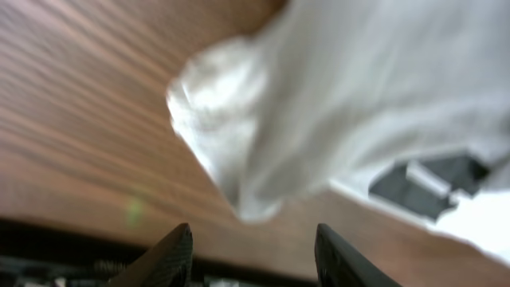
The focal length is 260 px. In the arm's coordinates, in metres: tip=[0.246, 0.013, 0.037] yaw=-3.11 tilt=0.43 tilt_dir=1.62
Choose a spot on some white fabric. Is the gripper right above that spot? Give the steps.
White fabric: pixel (365, 86)
Where the gripper would land: (252, 131)
Gap right in the image ≈ 0.046 m
Gap up in the image ≈ 0.029 m
Image right, in the arm's axes = (cos(yaw), sin(yaw)) = (cos(-3.11), sin(-3.11)) = (-1.000, -0.032)
Image up, in the arm's axes = (-sin(yaw), cos(yaw)) = (0.032, -1.000)
Move = gap right · image right + gap up · image up = 0.046 · (-1.000, -0.032) + 0.029 · (0.032, -1.000) = (-0.045, -0.030) m
Target = tip + move = (0.246, 0.013) + (-0.045, -0.030) = (0.201, -0.017) m
Distance to move = √((-0.045)² + (-0.030)²) = 0.054 m
Lined up (within 0.02 m)? 0.054 ≥ 0.02, so no
